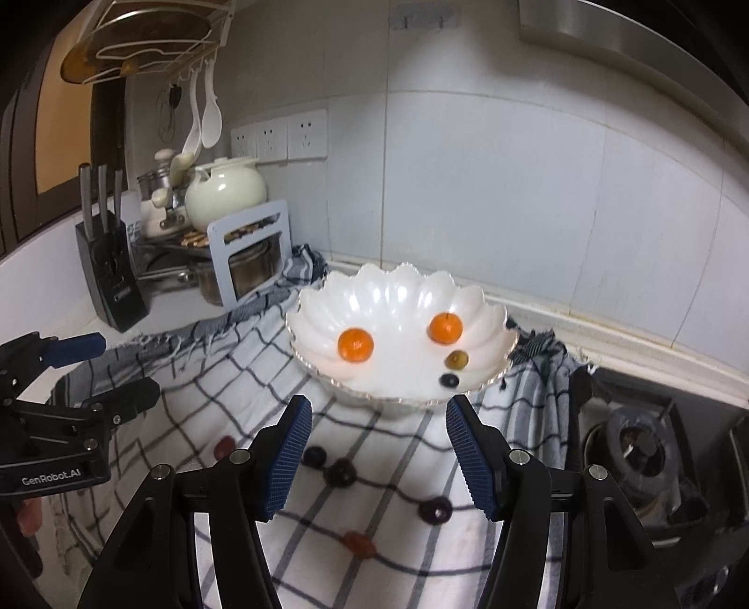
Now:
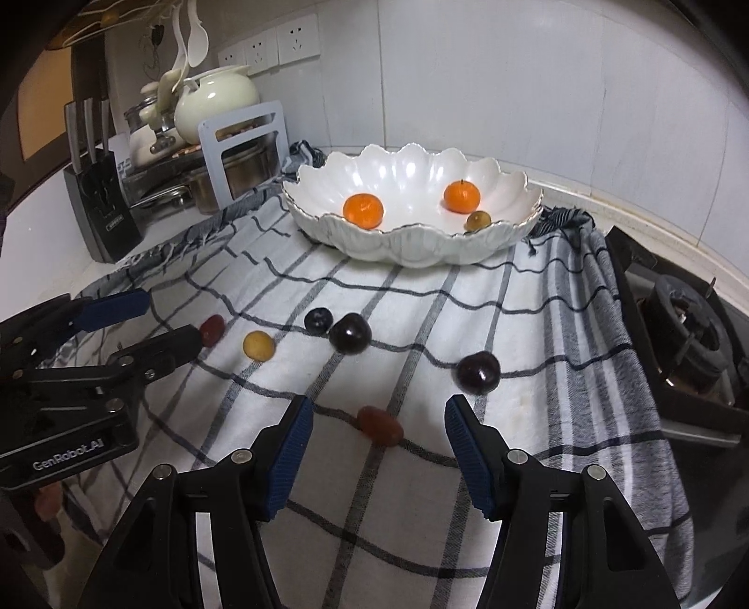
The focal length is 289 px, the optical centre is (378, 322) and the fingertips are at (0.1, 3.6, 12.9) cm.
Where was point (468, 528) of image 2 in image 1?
out of view
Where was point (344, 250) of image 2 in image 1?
[337, 395]
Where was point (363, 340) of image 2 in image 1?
[350, 480]
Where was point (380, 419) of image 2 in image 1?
[360, 541]
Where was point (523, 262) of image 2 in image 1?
[493, 398]
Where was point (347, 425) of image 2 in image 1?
[336, 541]
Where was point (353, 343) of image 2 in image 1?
[342, 481]
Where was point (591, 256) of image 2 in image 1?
[553, 397]
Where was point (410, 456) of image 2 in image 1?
[380, 565]
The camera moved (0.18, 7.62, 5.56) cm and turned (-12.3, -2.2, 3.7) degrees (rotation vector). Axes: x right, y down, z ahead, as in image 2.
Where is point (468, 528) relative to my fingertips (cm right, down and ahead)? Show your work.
In image 1: out of view, so can't triangulate
Estimated depth ≈ 11.7 cm
Right of the camera ≈ 4.7 cm
Down from the camera ≈ 10.7 cm
From the fingertips = (right, down, depth) - fingertips = (4.7, 10.7, 11.7) - (0.1, 3.6, 12.9) = (4.6, 7.1, -1.2) cm
Between the fingers? no
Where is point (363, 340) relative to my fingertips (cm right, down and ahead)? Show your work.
In image 1: (350, 480)
Lens distortion: too large to triangulate
Estimated depth ≈ 19.3 cm
Right of the camera = (x - centre x) × depth / focal length = (363 - 378) × 19.3 / 289 = -1.0 cm
Down from the camera = (y - centre y) × depth / focal length = (340 - 322) × 19.3 / 289 = 1.2 cm
From the fingertips = (right, down, depth) - fingertips = (-1.0, 1.2, 19.3) - (0.1, 3.6, 12.9) = (-1.1, -2.4, 6.4) cm
Between the fingers? no
